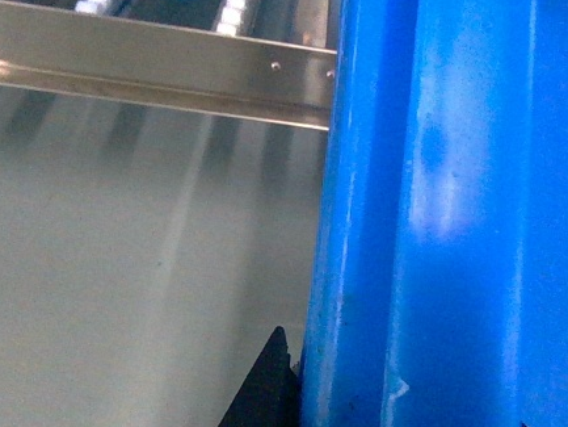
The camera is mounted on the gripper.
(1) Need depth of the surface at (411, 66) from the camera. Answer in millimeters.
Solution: About 70 mm.
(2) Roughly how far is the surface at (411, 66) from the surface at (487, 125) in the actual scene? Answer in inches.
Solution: About 0.5 in.
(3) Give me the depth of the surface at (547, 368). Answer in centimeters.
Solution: About 20.2 cm.
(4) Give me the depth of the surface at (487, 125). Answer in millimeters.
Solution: About 64 mm.
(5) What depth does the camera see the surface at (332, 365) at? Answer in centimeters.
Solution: About 7.2 cm.
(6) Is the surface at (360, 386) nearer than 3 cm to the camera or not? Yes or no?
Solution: No.
